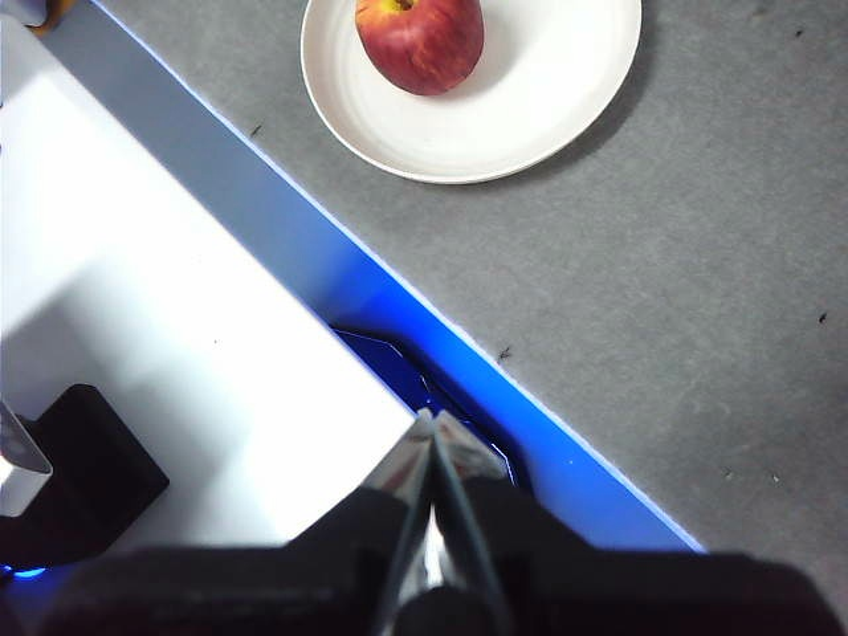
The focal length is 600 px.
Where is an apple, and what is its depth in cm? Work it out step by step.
Location: (419, 43)
Edge pixels: (365, 48), (482, 48)
Span in the image = 482 - 365 = 117 px
Actual span ≈ 6.7 cm
Depth = focal length × actual span / span in the image = 600 × 6.7 / 117 = 34.4 cm
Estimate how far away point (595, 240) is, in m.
0.34
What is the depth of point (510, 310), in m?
0.34
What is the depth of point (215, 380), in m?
0.36
